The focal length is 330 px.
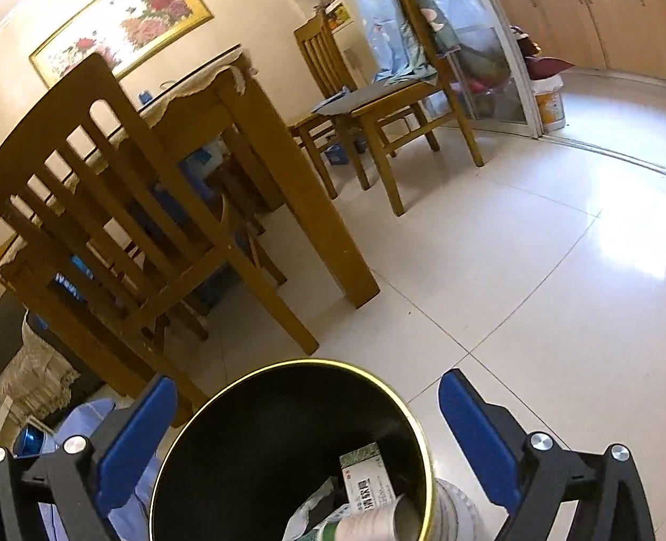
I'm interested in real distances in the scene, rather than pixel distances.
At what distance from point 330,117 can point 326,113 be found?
0.044m

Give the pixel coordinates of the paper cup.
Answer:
[370,532]

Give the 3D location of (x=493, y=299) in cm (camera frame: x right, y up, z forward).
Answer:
(39.2, -6.8, 72.6)

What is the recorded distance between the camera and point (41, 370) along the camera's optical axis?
1.124 metres

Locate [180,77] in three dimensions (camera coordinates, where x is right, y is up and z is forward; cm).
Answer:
(-94.8, 126.0, 166.5)

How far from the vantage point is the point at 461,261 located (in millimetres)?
874

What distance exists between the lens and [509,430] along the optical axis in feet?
0.237

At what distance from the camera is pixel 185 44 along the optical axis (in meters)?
1.587

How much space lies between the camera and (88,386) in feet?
4.216

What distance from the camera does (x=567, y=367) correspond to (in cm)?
50.4

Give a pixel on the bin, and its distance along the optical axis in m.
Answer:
(197, 428), 0.261 m

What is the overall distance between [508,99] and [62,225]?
1709mm

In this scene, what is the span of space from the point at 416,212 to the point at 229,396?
3.386 ft

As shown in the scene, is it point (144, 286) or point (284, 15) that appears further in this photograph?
point (284, 15)

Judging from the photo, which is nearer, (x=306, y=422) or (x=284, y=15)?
(x=306, y=422)

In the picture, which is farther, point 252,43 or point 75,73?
point 252,43

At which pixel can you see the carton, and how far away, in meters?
(364,479), 0.260 meters

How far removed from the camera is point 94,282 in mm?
620

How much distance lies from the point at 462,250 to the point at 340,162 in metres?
1.238

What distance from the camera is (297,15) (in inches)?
69.12
